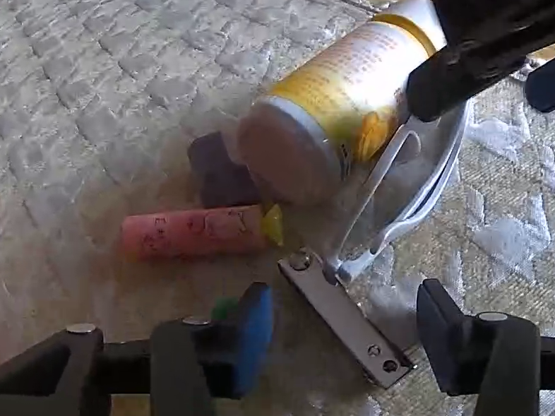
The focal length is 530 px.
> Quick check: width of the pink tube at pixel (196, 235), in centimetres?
Close to 1.8 centimetres.
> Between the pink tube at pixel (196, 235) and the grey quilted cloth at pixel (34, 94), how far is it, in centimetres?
That's roughly 19.2 centimetres.
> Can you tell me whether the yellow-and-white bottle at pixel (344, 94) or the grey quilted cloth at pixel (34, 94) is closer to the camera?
The yellow-and-white bottle is closer to the camera.
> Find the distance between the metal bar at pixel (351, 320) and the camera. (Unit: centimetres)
Roughly 16.3 centimetres from the viewpoint.
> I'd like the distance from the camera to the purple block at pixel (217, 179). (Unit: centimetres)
20.7 centimetres.
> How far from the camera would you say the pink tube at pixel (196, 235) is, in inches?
The camera is 7.2 inches from the pink tube at pixel (196, 235).
